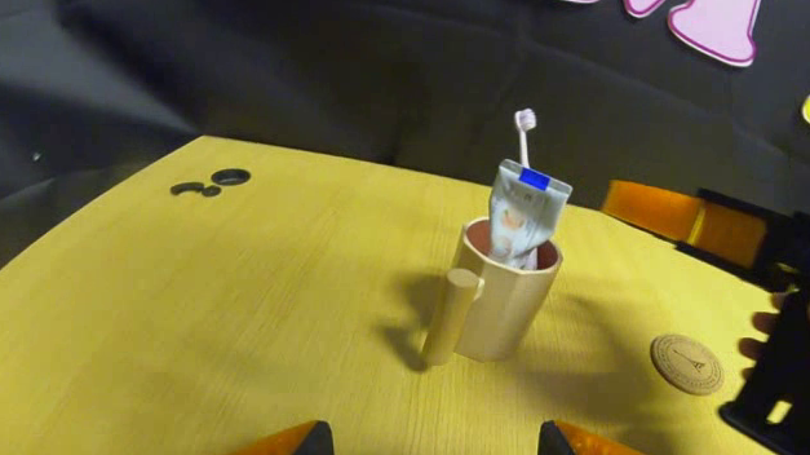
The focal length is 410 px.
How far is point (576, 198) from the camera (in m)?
0.616
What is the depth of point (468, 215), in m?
0.529
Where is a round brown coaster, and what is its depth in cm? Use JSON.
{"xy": [685, 363], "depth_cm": 35.1}
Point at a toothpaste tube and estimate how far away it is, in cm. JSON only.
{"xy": [525, 215], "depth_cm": 26.6}
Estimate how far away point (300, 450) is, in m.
0.115
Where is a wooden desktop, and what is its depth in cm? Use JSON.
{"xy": [198, 341], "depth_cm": 26.9}
